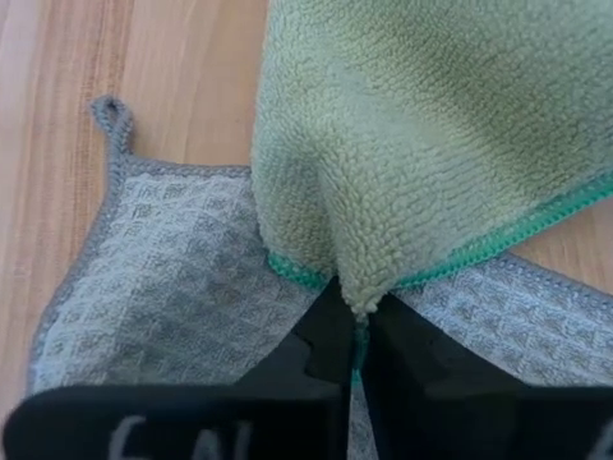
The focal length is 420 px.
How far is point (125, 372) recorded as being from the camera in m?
0.08

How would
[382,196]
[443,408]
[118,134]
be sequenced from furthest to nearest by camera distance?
[118,134]
[382,196]
[443,408]

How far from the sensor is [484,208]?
0.10 metres

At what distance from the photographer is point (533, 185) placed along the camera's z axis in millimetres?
103

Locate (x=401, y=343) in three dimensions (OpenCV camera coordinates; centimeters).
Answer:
(1.7, 2.0, 7.2)

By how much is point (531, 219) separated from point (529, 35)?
0.147 feet

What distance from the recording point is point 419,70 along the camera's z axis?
10.9 centimetres

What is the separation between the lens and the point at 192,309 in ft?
0.30

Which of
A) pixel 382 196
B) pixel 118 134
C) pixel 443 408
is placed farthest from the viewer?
pixel 118 134

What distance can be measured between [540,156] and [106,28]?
14.1cm

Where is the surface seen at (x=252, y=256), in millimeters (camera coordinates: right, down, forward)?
(-13, 6, 102)

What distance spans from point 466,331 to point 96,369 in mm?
82

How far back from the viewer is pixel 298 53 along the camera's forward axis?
0.360 ft

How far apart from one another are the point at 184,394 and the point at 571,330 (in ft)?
0.34

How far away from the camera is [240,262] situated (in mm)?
100

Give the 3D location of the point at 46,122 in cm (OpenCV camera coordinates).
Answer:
(-8.3, -3.4, 13.4)

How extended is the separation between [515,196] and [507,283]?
22 millimetres

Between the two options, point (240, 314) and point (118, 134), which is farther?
point (118, 134)

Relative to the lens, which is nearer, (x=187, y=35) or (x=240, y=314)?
(x=240, y=314)

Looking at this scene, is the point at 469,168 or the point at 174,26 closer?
the point at 469,168

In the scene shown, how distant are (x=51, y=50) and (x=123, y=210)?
2.93 inches

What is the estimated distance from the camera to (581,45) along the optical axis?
9.5 cm

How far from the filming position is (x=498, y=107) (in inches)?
4.06
